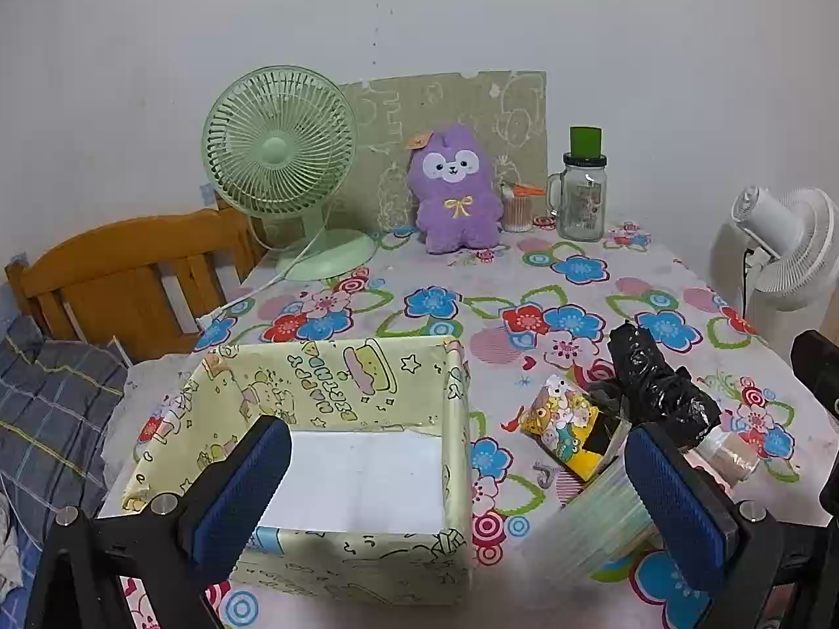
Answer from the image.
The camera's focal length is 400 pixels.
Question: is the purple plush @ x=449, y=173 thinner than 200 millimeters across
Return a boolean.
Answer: True

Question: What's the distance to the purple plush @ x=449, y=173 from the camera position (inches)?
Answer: Around 24.0 inches

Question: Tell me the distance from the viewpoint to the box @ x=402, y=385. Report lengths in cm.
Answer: Around 28.0 centimeters

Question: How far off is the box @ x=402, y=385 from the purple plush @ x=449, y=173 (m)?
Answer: Around 0.423 meters

